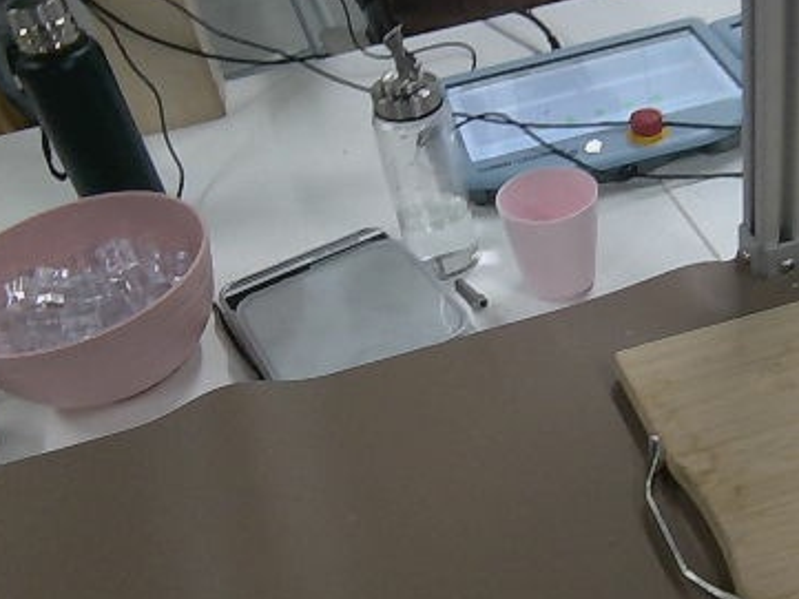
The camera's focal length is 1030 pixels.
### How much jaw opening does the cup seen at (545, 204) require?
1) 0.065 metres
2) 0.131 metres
1

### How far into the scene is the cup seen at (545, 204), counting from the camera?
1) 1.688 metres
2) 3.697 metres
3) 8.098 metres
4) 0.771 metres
4

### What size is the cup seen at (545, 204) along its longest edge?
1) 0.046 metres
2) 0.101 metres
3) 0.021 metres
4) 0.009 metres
2

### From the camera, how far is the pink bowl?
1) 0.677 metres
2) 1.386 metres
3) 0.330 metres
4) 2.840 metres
1

